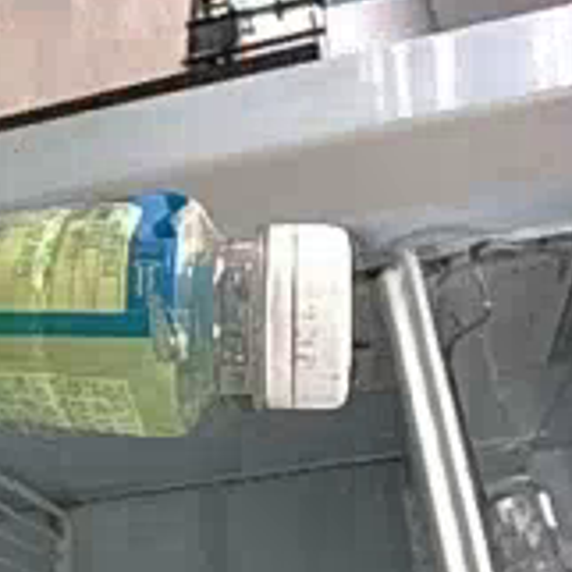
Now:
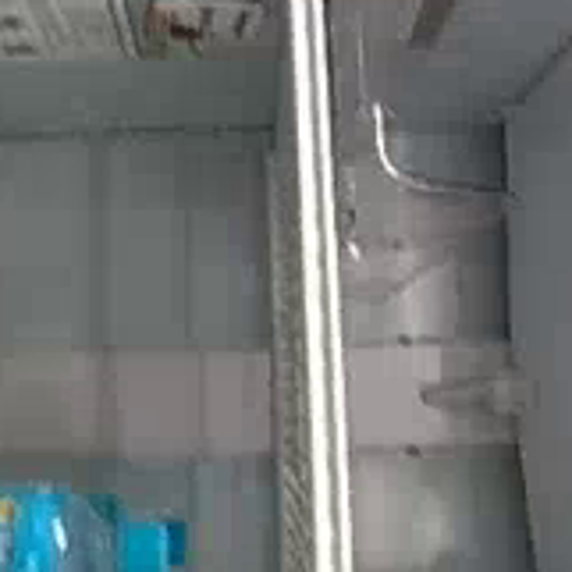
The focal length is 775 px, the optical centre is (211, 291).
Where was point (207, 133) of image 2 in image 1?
[331, 471]
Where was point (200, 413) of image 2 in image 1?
out of view
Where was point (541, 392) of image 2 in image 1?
out of view
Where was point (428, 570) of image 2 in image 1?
out of view
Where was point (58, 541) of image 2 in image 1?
out of view
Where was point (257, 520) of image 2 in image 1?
out of view
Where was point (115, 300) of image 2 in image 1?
out of view
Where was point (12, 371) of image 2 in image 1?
out of view
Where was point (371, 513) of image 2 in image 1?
out of view
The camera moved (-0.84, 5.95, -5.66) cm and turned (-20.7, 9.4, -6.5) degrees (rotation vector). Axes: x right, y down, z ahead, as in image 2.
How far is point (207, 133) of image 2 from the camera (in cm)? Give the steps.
Match in image 1: (331, 471)
Lens distortion: small
With the camera's turn undone = (331, 471) rotated by (20.7, -9.4, 6.5) degrees = (196, 192)
Disparity in y = 192 − 133 = 59 px
Pixels from centre = 192 − 291 = -99 px
Depth = (focal length × move down − pixels from centre × move ahead) / disparity = (775 × 5.95 − (-99) × (-5.66)) / 59 = (4611.25 − 560.34) / 59 = 4050.91 / 59 = 68.7 cm
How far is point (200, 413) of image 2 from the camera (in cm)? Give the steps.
Match in image 1: out of view, so can't triangulate
Depth by eye ≈ 64.3 cm
